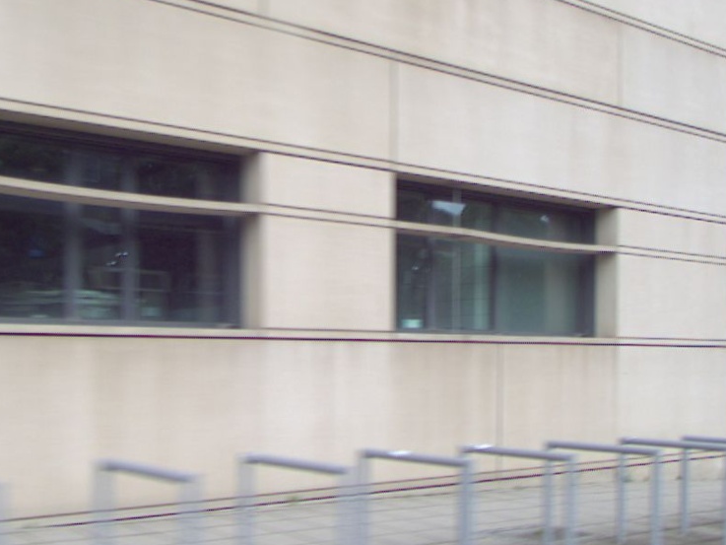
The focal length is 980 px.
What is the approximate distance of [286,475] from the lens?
32.1 ft

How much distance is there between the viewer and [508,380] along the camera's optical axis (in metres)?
12.1

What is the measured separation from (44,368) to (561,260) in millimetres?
8452

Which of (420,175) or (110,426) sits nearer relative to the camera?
(110,426)

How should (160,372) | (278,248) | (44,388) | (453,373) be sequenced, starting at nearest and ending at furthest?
(44,388), (160,372), (278,248), (453,373)

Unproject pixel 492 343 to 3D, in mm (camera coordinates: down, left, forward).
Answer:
(833, -1511, 11958)

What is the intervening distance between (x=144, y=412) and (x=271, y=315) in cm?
173

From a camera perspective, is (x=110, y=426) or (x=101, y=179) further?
(x=101, y=179)

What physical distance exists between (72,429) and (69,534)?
1.04 m

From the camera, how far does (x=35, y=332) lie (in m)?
8.35

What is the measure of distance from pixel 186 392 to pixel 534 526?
134 inches

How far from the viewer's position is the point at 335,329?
10325 mm

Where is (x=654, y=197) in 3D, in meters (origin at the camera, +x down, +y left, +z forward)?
(-0.95, -3.96, 14.40)

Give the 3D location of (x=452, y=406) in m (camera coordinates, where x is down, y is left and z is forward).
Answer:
(1.50, -1.02, 11.47)

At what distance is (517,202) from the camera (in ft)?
44.9

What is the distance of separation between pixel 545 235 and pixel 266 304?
4450mm

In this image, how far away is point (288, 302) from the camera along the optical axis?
993 cm

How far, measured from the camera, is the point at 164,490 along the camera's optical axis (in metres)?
8.79

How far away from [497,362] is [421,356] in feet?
4.27

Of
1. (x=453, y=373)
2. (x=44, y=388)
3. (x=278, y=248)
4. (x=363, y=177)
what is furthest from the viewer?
(x=453, y=373)

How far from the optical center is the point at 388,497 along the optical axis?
412 inches

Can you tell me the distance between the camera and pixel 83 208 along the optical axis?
30.1ft
